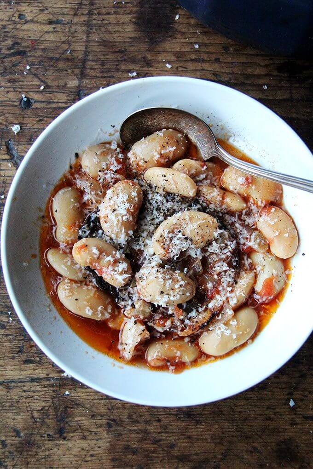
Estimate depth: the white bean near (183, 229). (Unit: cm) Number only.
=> 28.1
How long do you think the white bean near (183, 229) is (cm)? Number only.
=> 3.3
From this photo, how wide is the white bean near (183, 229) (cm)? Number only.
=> 1.7
